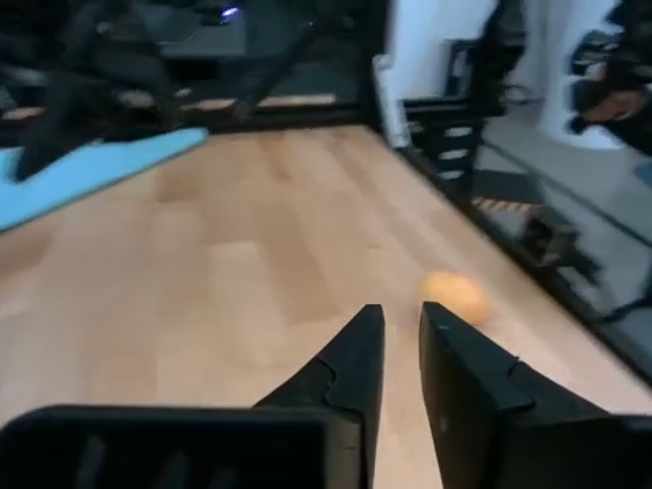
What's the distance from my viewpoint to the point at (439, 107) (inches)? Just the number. 30.8
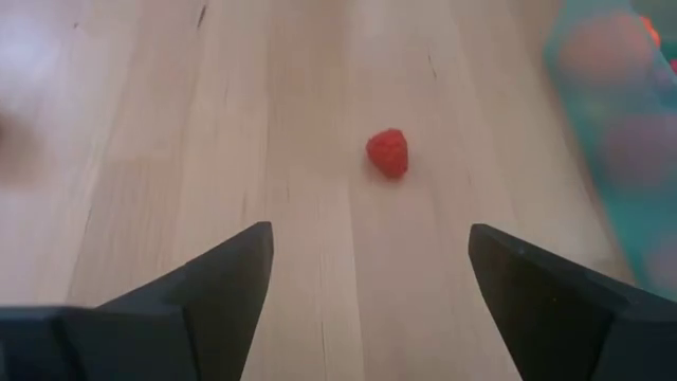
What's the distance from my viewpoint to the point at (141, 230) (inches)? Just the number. 7.2
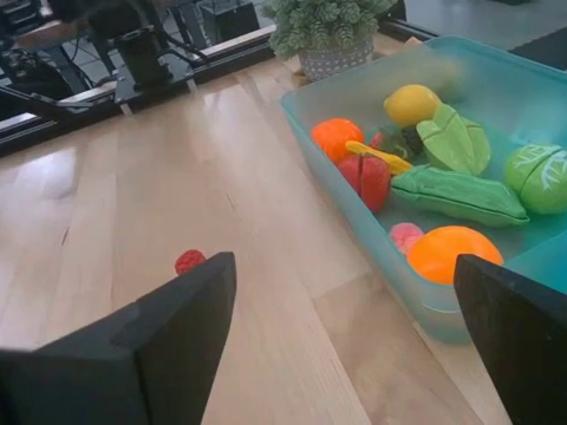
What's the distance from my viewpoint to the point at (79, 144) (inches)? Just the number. 22.9
